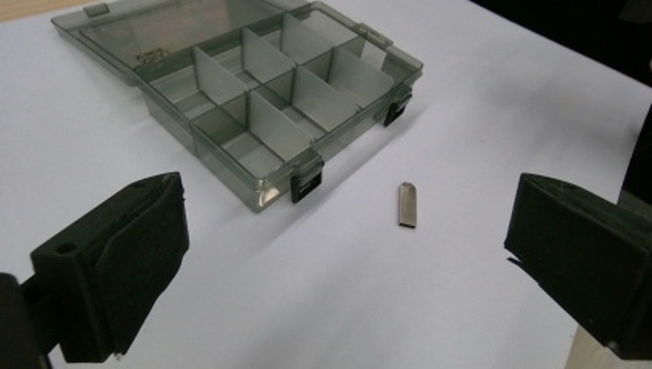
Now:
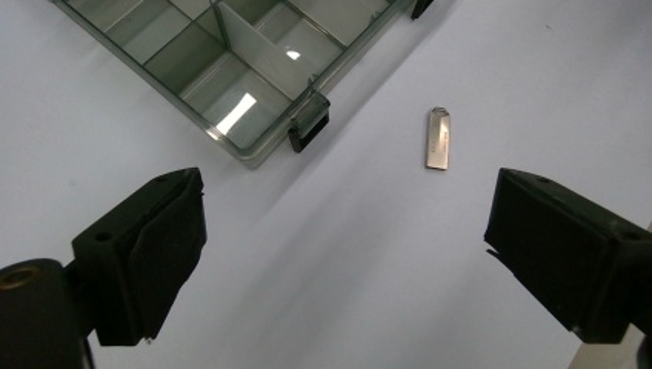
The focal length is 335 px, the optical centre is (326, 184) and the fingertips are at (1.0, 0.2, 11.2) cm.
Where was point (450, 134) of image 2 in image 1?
[417, 203]
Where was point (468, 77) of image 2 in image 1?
[428, 167]
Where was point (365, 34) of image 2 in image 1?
[352, 119]
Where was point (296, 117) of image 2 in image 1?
[298, 165]
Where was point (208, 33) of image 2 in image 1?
[232, 118]
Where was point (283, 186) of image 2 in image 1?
[280, 229]
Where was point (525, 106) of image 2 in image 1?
[473, 189]
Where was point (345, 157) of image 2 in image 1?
[333, 212]
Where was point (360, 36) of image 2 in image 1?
[349, 119]
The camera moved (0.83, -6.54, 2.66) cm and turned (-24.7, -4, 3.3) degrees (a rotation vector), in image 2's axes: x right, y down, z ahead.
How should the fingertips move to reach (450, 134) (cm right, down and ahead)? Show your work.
Match in image 1: (417, 203)
Lens distortion: small
Without the rotation = (417, 203) rotated by (24.7, 4, -3.3) degrees = (448, 44)
Shift in y = 44 − 134 = -90 px
Pixels from centre = 44 − 184 = -140 px
Depth = (focal length × move down − pixels from centre × move ahead) / shift = (335 × (-6.54) − (-140) × 2.66) / (-90) = (-2190.9 − (-372.4)) / (-90) = -1818.5 / (-90) = 20.2 cm
Right of the camera = (x − centre x) × depth / focal length = (450 − 326) × 20.2 / 335 = 7.5 cm
Down from the camera = (y − centre y) × depth / focal length = (134 − 184) × 20.2 / 335 = -3.0 cm
From the fingertips = (right, down, depth) − fingertips = (7.5, -3.0, 20.2) − (1.0, 0.2, 11.2) = (6.5, -3.2, 9.0) cm
Between the fingers? no
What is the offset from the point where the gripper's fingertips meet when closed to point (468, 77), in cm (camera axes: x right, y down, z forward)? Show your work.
Match in image 1: (428, 167)
Lens distortion: small
Without the rotation = (428, 167) rotated by (24.7, 4, -3.3) degrees = (464, -2)
Shift in y = -2 − 77 = -79 px
Pixels from centre = -2 − 184 = -186 px
Depth = (focal length × move down − pixels from centre × move ahead) / shift = (335 × (-6.54) − (-186) × 2.66) / (-79) = (-2190.9 − (-494.76)) / (-79) = -1696.14 / (-79) = 21.5 cm
Right of the camera = (x − centre x) × depth / focal length = (468 − 326) × 21.5 / 335 = 9.1 cm
Down from the camera = (y − centre y) × depth / focal length = (77 − 184) × 21.5 / 335 = -6.9 cm
From the fingertips = (right, down, depth) − fingertips = (9.1, -6.9, 21.5) − (1.0, 0.2, 11.2) = (8.1, -7.1, 10.3) cm
Between the fingers? no
